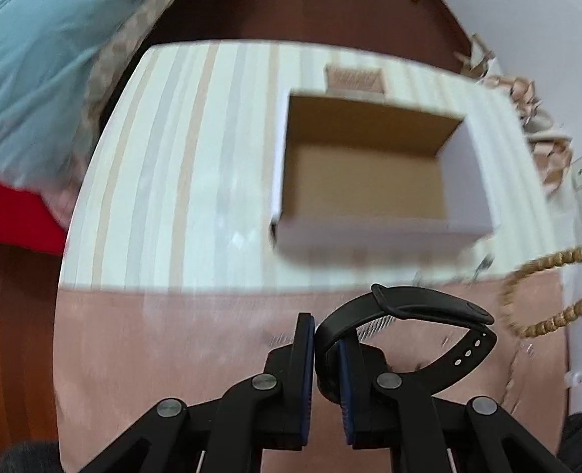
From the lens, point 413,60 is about 1.016 m away.
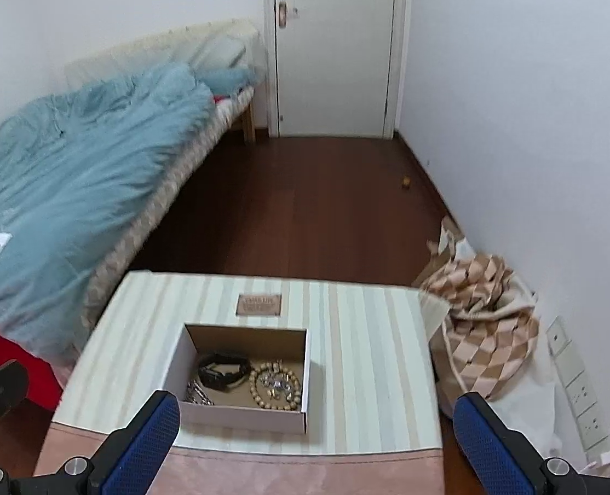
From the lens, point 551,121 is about 0.699 m away.
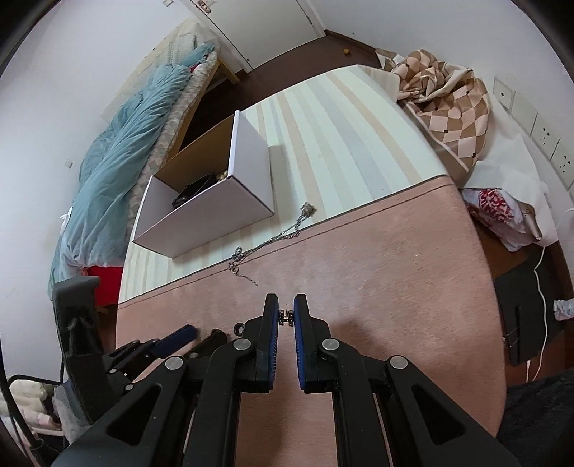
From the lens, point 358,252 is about 0.172 m away.
